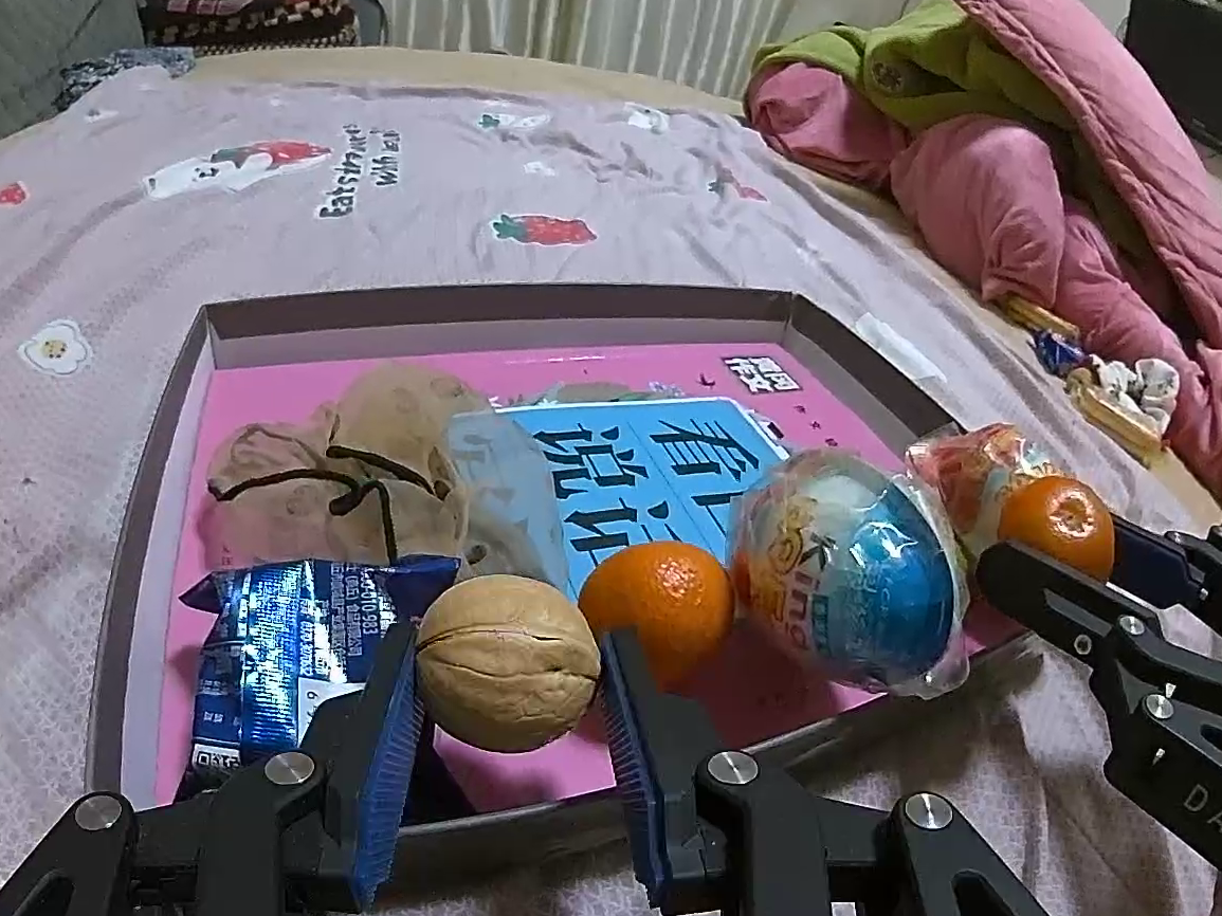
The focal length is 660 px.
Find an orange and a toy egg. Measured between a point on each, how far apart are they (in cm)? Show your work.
Orange: at (673, 591), depth: about 14.3 cm
Toy egg: at (843, 559), depth: about 12.3 cm
Gap across the image: about 3.4 cm
Depth gap = 14.3 - 12.3 = 2.0 cm
Straight-line distance = sqrt(gap across the image^2 + depth gap^2) = sqrt(3.4^2 + 2.0^2) = 3.9 cm
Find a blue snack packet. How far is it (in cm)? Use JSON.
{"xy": [296, 635], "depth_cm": 12.3}
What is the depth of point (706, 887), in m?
0.064
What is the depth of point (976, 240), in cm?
53.7
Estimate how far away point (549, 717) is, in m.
0.102
